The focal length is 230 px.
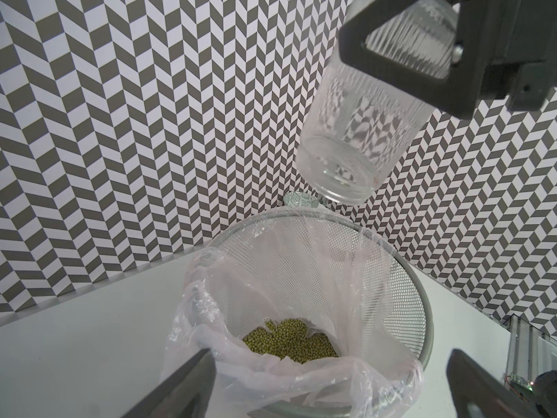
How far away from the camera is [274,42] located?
1.736 ft

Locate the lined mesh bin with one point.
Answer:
[399, 289]

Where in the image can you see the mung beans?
(289, 340)

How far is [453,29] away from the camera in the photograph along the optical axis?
3.99 inches

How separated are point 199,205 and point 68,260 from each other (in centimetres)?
23.3

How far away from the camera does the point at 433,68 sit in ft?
0.366

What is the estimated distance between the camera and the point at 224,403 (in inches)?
6.18

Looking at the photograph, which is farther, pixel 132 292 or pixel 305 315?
pixel 132 292

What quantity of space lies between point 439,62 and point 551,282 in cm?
70.7

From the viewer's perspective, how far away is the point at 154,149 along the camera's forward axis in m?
0.478

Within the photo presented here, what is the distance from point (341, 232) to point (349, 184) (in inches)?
6.14

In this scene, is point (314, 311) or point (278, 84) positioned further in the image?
point (278, 84)

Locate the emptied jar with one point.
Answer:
[360, 119]

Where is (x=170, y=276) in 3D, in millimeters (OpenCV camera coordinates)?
(-225, 139, 542)

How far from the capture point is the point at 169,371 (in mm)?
169

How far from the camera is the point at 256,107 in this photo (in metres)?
0.571

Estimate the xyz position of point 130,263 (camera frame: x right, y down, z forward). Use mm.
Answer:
(-303, 109, 544)

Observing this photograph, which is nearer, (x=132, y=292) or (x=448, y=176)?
(x=132, y=292)

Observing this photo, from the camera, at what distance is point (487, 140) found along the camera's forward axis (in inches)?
19.36

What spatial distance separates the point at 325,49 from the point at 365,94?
58.8 centimetres
